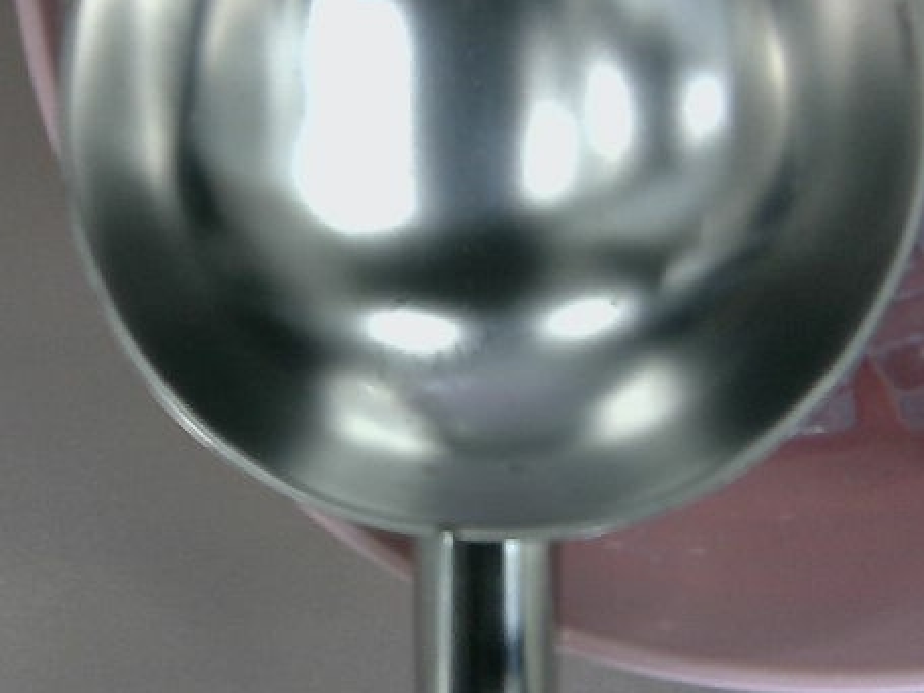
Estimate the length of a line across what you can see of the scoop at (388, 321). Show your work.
Real size ≈ 8.2 cm
Edges: (114, 321), (872, 321)
Apparent size = 872 - 114 = 758 px
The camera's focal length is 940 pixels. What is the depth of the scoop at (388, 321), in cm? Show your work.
Distance = focal length * real size / apparent size = 940 * 8.2 / 758 = 10.2 cm
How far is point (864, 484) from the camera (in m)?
0.188
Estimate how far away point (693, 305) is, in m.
0.106
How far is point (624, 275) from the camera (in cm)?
10.8
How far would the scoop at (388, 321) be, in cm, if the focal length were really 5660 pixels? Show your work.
Distance = focal length * real size / apparent size = 5660 * 8.2 / 758 = 61.2 cm
